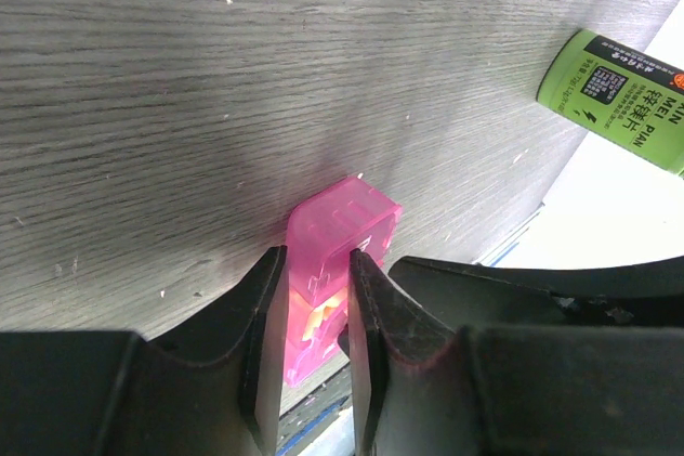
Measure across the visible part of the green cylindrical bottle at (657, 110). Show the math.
Physical span ≈ 4.8 cm
Edges: (638, 156), (675, 68)
Span in pixels = sqrt((675 - 638)^2 + (156 - 68)^2) = 95 px
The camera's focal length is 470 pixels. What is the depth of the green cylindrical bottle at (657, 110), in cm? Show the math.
Depth = focal length * physical span / span in pixels = 470 * 4.8 / 95 = 23.7 cm
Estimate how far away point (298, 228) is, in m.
0.144
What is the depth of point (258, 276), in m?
0.113
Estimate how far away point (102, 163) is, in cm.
8.8
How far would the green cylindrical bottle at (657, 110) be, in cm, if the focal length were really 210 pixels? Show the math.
Depth = focal length * physical span / span in pixels = 210 * 4.8 / 95 = 10.6 cm
